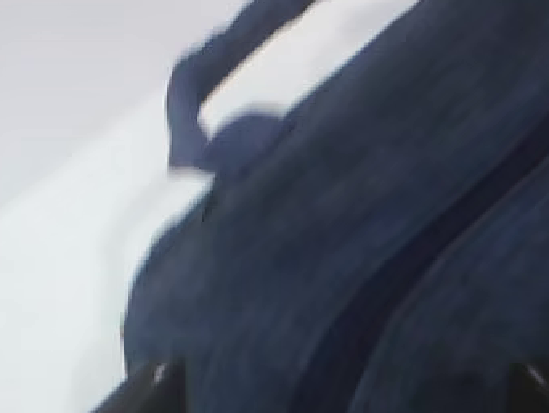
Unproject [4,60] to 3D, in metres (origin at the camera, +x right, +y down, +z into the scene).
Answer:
(-0.145, -0.079, 0.440)

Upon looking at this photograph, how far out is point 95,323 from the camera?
40.8cm

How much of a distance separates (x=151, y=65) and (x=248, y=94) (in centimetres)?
7.0

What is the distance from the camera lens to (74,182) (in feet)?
1.57

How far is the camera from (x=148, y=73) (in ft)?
1.62

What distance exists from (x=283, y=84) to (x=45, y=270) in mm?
169

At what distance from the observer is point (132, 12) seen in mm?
469

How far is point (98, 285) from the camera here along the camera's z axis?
424 mm

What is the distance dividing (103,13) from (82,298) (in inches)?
6.37

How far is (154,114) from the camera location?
0.49 m

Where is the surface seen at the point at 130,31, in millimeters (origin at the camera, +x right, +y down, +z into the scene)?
(-84, -103, 475)

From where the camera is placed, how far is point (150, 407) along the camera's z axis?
10.1cm

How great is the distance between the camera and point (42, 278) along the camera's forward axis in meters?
0.44

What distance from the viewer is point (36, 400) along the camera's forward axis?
0.39 m

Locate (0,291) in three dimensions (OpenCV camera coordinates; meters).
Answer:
(-0.148, 0.046, 0.444)

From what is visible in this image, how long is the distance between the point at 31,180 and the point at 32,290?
7.9 centimetres
